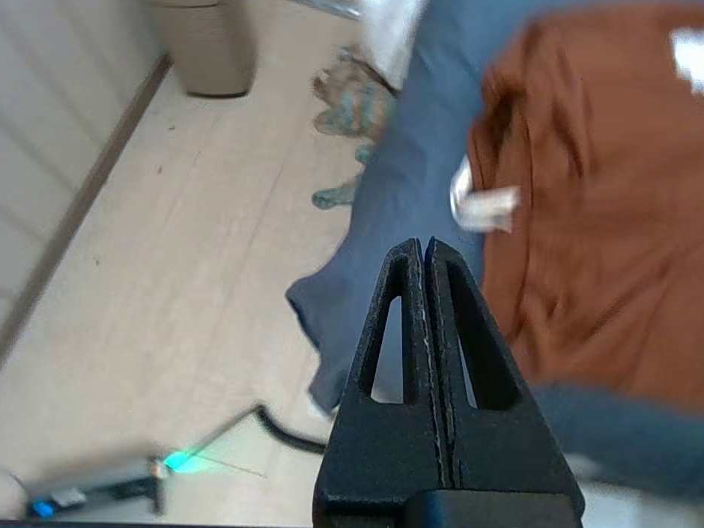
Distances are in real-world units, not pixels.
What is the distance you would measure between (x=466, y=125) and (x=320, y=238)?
667 millimetres

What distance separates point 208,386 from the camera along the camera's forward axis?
992 mm

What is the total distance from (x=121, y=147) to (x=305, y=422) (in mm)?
773

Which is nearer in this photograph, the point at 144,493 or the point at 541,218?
the point at 541,218

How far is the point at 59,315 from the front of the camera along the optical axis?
1.058 m

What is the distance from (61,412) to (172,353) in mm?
239

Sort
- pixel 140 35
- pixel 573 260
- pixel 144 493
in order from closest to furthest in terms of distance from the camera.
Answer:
pixel 573 260 → pixel 144 493 → pixel 140 35

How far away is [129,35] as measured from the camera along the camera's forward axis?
3.613ft

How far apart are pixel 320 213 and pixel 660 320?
2.718 feet

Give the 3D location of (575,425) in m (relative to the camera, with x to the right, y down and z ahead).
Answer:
(0.204, 0.147, 0.427)

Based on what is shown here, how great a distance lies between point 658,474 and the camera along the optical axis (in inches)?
17.45

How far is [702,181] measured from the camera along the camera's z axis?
1.473 ft

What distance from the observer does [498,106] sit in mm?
455

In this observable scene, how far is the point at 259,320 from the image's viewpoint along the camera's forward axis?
1045mm

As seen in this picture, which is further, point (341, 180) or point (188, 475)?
point (341, 180)

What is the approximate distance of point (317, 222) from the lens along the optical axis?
1.138 metres

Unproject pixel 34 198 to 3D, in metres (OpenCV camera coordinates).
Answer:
(-0.634, -0.130, 1.004)

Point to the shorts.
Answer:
(663, 222)
